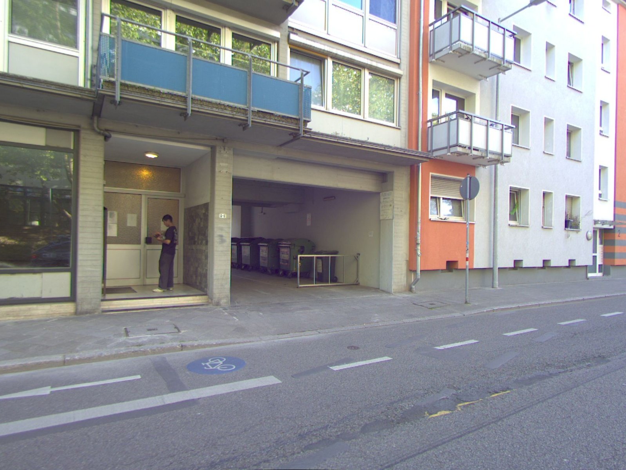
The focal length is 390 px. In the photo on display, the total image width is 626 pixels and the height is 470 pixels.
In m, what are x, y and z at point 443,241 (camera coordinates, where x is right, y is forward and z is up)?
(4.00, 12.06, -0.19)

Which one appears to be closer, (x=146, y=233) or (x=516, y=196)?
(x=146, y=233)

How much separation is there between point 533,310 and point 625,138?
15.1 m

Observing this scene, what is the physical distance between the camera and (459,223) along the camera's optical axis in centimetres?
1249

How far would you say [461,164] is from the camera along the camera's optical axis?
1250 cm

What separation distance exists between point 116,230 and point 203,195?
106 inches

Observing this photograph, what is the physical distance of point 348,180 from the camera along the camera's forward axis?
11.0 meters

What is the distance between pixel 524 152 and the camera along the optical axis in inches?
569

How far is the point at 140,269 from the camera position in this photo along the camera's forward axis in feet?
32.0

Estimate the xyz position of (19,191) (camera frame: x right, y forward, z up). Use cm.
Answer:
(-1253, 1594, 177)

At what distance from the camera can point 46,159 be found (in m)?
7.85

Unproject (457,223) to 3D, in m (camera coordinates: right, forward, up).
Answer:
(4.55, 12.39, 0.34)

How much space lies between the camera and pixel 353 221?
12775 millimetres

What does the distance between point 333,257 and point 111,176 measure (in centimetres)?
748

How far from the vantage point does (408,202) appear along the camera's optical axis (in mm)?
11409

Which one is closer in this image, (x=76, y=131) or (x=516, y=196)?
(x=76, y=131)

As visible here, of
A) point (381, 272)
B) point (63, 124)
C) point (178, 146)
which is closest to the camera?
point (63, 124)

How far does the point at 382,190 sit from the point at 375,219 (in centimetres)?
93

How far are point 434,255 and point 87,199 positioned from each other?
9.35 meters

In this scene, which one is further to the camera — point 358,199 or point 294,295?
point 358,199

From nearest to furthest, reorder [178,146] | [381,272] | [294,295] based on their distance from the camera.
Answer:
[178,146] → [294,295] → [381,272]

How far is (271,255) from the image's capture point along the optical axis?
1543 cm

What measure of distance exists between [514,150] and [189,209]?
452 inches
